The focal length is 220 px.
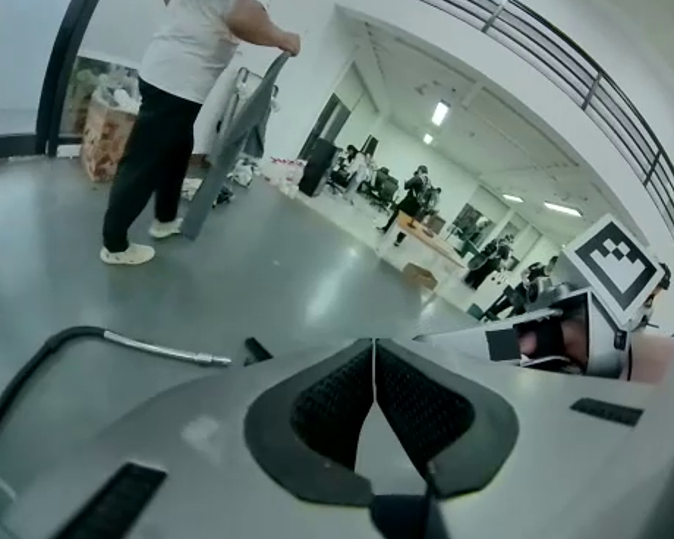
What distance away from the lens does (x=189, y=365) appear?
779 millimetres

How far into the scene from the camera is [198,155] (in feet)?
6.227

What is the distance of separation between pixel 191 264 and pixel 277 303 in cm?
51.7

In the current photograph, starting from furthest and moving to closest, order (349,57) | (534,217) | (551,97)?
(534,217) > (349,57) > (551,97)

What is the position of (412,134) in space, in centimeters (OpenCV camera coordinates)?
(202.7, -374.6, 521.5)

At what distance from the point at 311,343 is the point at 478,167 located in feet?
21.166

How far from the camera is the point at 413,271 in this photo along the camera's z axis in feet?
9.269

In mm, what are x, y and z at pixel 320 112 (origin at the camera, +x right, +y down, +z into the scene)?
(-353, -2551, 3123)

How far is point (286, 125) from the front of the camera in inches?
104.97

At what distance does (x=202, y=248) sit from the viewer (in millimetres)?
1279

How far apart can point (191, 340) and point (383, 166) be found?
20.366ft

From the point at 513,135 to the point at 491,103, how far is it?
0.835 meters

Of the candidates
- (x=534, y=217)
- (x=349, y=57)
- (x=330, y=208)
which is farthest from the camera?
(x=534, y=217)

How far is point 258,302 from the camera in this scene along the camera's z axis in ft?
3.951

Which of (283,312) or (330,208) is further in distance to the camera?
(330,208)

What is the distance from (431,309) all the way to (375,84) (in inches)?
192.45

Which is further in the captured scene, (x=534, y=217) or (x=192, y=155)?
(x=534, y=217)

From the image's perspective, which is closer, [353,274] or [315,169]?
[353,274]

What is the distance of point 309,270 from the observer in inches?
66.61

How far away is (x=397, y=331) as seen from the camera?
1581 millimetres

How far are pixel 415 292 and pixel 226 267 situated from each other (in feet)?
5.931

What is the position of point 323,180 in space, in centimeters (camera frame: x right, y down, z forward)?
(-28.1, -159.2, 384.6)

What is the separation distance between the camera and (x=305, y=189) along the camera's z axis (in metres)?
3.865
